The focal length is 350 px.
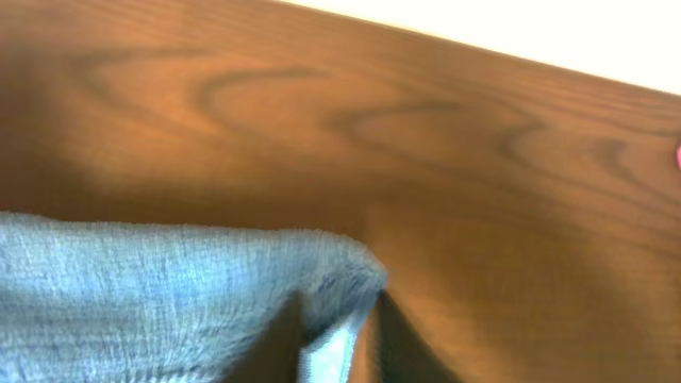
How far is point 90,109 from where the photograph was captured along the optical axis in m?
0.24

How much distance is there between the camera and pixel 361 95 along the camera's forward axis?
0.28 m

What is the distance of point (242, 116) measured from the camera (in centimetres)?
25.5

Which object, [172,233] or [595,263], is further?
[595,263]

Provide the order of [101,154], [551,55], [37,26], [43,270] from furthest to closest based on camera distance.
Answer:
[551,55]
[37,26]
[101,154]
[43,270]

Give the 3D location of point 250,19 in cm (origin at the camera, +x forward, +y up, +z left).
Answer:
(28.2, 14.0, 7.1)

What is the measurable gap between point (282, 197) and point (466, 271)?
14.0 cm

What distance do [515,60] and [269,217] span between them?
0.848ft

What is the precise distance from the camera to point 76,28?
0.845 feet

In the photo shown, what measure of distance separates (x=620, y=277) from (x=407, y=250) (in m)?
0.17

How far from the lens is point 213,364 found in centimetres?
20.5

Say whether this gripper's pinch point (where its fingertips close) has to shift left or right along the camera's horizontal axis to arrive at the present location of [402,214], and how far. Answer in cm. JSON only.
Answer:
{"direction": "right", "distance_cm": 4.8}

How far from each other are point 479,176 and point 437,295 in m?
0.10

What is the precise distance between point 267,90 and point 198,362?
0.625ft

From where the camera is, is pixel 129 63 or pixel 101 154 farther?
pixel 129 63

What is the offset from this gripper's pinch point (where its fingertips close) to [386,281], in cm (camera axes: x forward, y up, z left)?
(14.0, -2.7, -3.4)

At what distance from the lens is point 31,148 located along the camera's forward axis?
0.744 ft

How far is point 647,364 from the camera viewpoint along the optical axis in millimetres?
242

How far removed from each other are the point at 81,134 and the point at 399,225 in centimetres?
22.9

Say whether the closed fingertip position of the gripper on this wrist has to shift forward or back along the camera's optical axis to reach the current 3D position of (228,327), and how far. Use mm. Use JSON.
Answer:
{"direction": "forward", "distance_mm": 114}

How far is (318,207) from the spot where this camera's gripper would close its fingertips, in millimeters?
150

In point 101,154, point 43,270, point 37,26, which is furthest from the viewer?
point 37,26

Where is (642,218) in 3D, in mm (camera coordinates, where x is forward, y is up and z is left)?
(278, -23, -248)

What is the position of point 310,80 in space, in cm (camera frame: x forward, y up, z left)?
(27.2, 8.7, 2.1)

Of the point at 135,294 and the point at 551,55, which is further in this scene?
the point at 551,55

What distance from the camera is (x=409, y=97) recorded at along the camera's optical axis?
0.922ft

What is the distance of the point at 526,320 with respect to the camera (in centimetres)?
24.0
